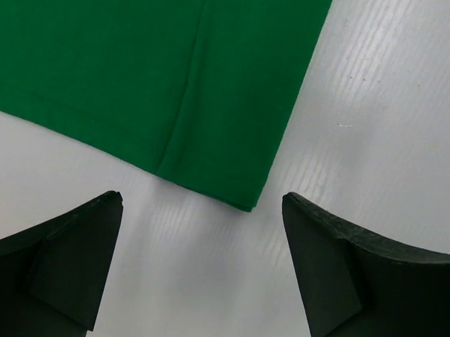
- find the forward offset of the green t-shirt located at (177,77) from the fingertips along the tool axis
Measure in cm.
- Roughly 8.5 centimeters.
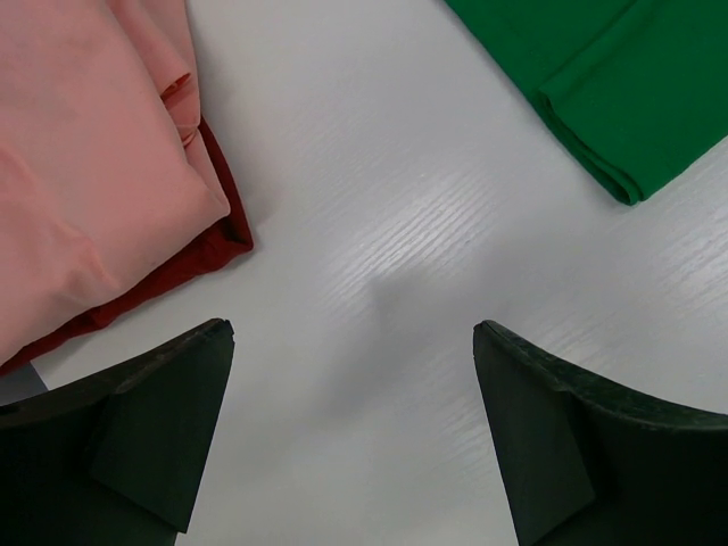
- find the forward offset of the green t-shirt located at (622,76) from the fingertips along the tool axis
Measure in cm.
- Roughly 11.5 centimeters.
